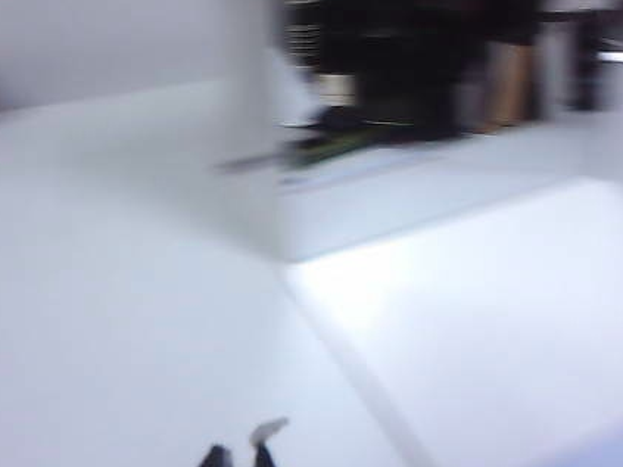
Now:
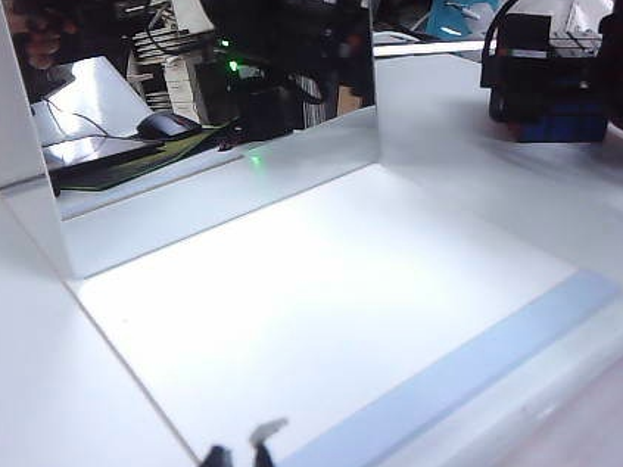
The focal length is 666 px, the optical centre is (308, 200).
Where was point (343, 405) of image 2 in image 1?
[573, 437]
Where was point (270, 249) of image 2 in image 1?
[478, 256]
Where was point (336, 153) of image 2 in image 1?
[550, 162]
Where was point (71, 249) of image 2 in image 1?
[287, 233]
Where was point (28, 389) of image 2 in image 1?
[248, 365]
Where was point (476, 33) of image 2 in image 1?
out of view
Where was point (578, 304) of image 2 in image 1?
out of view
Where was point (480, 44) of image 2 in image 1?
out of view
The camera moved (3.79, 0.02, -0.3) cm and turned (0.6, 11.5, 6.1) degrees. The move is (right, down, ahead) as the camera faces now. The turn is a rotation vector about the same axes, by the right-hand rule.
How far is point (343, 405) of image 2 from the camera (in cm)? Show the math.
In image 1: (573, 437)
Lens distortion: small
Without the rotation = (573, 437) rotated by (-0.6, -11.5, -6.1) degrees = (451, 410)
Parallax in x = 451 - 343 = 108 px
Pixels from centre = 451 - 308 = 143 px
Depth = (focal length * move right - pixels from centre * move ahead) / parallax = (666 * 3.79 - 143 * (-0.3)) / 108 = (2524.14 - (-42.9)) / 108 = 2567.04 / 108 = 23.8 cm
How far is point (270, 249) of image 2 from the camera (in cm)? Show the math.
In image 1: (478, 256)
Lens distortion: small
Without the rotation = (478, 256) rotated by (-0.6, -11.5, -6.1) degrees = (346, 250)
Parallax in x = 346 - 270 = 76 px
Pixels from centre = 346 - 308 = 38 px
Depth = (focal length * move right - pixels from centre * move ahead) / parallax = (666 * 3.79 - 38 * (-0.3)) / 76 = (2524.14 - (-11.4)) / 76 = 2535.54 / 76 = 33.4 cm
